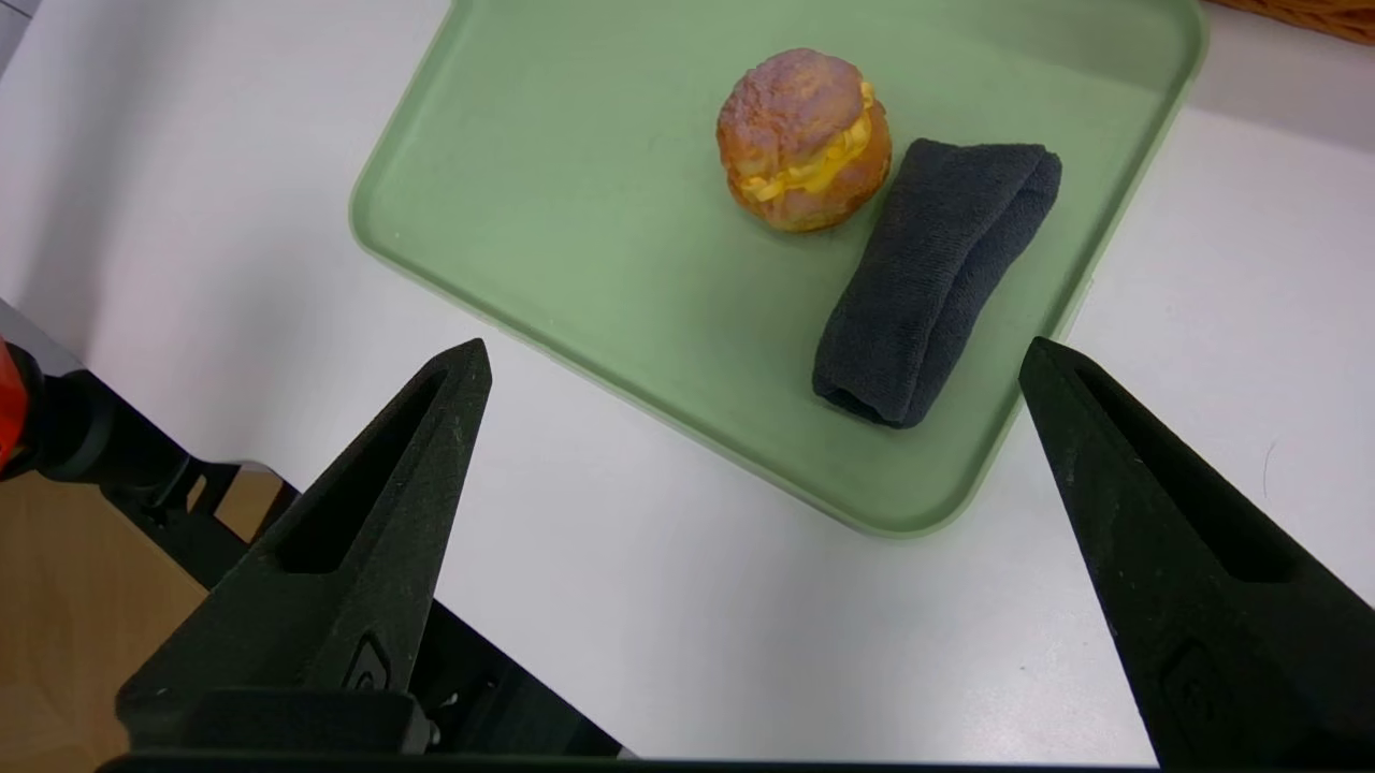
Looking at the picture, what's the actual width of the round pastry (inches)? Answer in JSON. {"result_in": 2.9}
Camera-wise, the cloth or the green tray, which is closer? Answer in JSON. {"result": "cloth"}
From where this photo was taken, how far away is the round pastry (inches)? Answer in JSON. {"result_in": 11.3}
